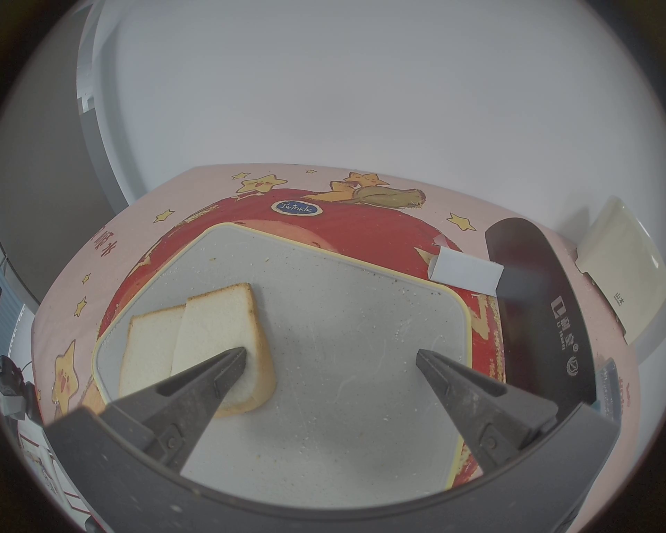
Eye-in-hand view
pixel column 272, row 388 camera range = 0.080 meters
depth reading for pixel column 380, row 407 = 0.075 meters
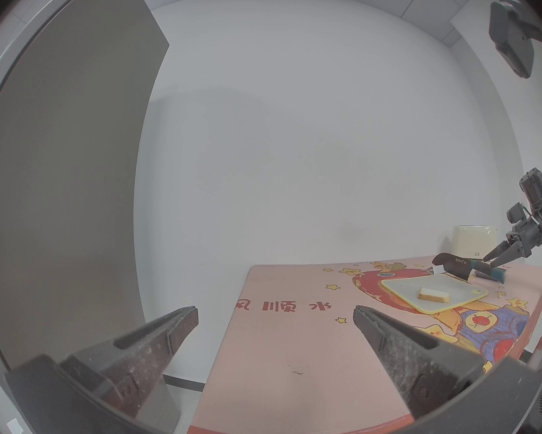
pixel column 208, row 353 camera range = 0.610 meters
depth reading for pixel column 314, row 344 = 0.194 meters
